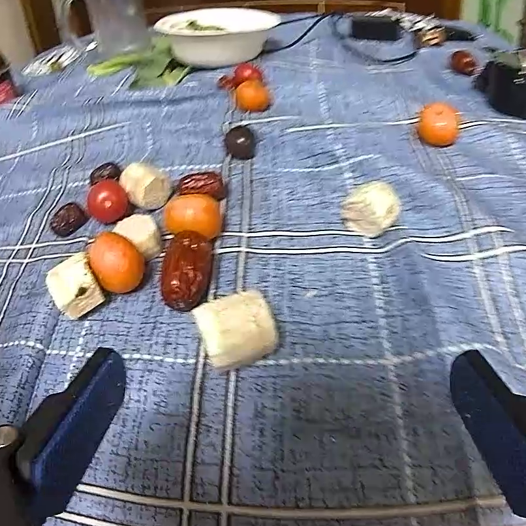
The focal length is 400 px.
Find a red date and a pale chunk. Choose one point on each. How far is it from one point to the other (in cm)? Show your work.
Red date: at (186, 269), depth ≈ 19.6 cm
Pale chunk: at (236, 328), depth ≈ 15.9 cm
Offset in the image plane ≈ 3.6 cm
Depth offset = 19.6 - 15.9 = 3.7 cm
Distance = sqrt(offset in the image plane^2 + depth offset^2) = sqrt(3.6^2 + 3.7^2) = 5.2 cm
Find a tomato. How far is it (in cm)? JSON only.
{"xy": [108, 200], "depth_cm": 24.3}
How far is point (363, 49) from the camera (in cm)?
48.5
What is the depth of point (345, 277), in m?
0.210
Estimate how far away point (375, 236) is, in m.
0.228
